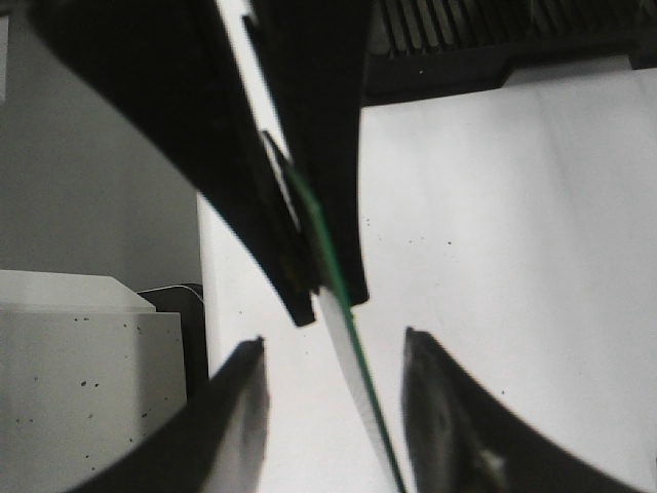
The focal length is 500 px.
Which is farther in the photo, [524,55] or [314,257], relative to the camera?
[524,55]

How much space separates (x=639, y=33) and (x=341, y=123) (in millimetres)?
309

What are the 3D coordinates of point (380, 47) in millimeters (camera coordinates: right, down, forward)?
(32, -108, 295)

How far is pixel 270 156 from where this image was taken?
0.291 feet

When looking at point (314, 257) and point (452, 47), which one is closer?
point (314, 257)

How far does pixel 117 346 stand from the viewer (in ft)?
2.274

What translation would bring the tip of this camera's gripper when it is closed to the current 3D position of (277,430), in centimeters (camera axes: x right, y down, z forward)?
(-2.7, 6.8, 14.3)

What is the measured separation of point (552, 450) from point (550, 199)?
10.18 inches

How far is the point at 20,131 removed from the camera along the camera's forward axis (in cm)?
116.0

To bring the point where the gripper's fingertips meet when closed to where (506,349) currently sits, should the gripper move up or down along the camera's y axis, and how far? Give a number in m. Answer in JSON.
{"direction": "down", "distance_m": 0.030}

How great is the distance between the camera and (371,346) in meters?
0.274

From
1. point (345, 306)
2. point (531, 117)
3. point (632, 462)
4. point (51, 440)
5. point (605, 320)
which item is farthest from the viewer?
point (51, 440)

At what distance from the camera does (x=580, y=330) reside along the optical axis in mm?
275

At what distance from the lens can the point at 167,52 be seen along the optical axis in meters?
0.072

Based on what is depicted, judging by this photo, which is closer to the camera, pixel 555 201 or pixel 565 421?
pixel 565 421

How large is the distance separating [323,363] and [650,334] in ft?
0.578

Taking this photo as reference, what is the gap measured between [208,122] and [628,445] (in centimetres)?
27.5

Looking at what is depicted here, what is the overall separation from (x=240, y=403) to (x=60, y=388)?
58.5 centimetres

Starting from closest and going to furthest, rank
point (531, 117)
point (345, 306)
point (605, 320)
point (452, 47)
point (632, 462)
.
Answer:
point (345, 306), point (632, 462), point (605, 320), point (452, 47), point (531, 117)

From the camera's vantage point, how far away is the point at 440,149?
12.33 inches

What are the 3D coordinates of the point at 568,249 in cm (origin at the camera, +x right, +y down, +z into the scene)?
(13.9, 0.8, 29.1)

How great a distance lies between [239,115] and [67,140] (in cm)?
122.4

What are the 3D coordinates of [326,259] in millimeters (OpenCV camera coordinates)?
(0, 5, 96)

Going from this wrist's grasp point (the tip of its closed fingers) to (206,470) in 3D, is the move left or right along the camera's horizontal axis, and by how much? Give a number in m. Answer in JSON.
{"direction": "left", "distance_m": 0.019}

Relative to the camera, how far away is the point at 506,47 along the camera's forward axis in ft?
0.993

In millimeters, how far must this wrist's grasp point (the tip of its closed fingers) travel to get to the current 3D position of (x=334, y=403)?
158

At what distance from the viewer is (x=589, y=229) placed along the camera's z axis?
295 mm
